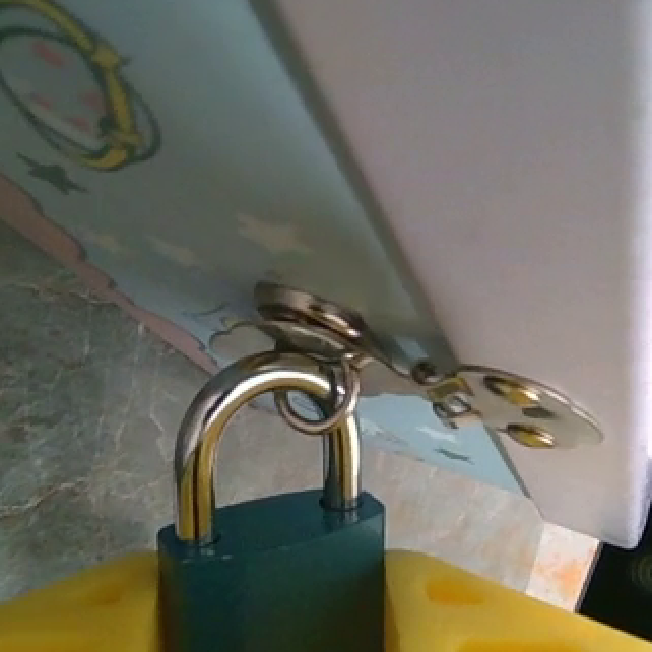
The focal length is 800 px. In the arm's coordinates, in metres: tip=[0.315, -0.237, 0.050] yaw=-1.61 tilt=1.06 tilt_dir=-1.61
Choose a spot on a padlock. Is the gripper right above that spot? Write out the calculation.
Padlock: pixel (275, 579)
Going straight down, the gripper lands at: (272, 594)
Error right in the picture ≈ -0.006 m
Error up in the picture ≈ 0.010 m
Picture right, in the arm's axes = (cos(yaw), sin(yaw)) = (cos(-1.61), sin(-1.61)) = (-0.039, -0.999)
Picture up, in the arm's axes = (-sin(yaw), cos(yaw)) = (0.999, -0.039)
Move = error right × picture right + error up × picture up = -0.006 × (-0.039, -0.999) + 0.010 × (0.999, -0.039) = (0.010, 0.006) m
Target = tip + move = (0.315, -0.237) + (0.010, 0.006) = (0.325, -0.231) m
Length of the move = √(0.010² + 0.006²) = 0.012 m
Lined up (within 0.02 m)? 0.012 < 0.02, so yes
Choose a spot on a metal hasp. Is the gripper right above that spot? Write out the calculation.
Metal hasp: pixel (518, 407)
Going straight down, the gripper lands at: (272, 594)
Error right in the picture ≈ 0.020 m
Error up in the picture ≈ 0.021 m
Picture right, in the arm's axes = (cos(yaw), sin(yaw)) = (cos(-1.61), sin(-1.61)) = (-0.039, -0.999)
Picture up, in the arm's axes = (-sin(yaw), cos(yaw)) = (0.999, -0.039)
Move = error right × picture right + error up × picture up = 0.020 × (-0.039, -0.999) + 0.021 × (0.999, -0.039) = (0.020, -0.021) m
Target = tip + move = (0.315, -0.237) + (0.020, -0.021) = (0.335, -0.258) m
Length of the move = √(0.020² + (-0.021)²) = 0.029 m
Lined up (within 0.02 m)? 0.029 ≥ 0.02, so no
